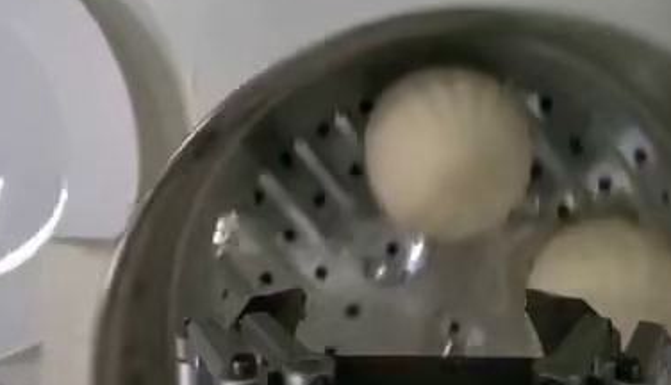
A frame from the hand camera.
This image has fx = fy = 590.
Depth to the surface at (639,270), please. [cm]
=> 24.4 cm, roughly.
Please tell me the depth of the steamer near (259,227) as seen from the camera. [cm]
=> 29.4 cm.
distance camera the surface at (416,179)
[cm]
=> Estimated at 23.9 cm.
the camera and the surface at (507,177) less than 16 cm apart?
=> No.
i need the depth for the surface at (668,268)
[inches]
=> 9.7 in from the camera.
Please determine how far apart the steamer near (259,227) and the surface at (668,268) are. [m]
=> About 0.191 m, straight-line.
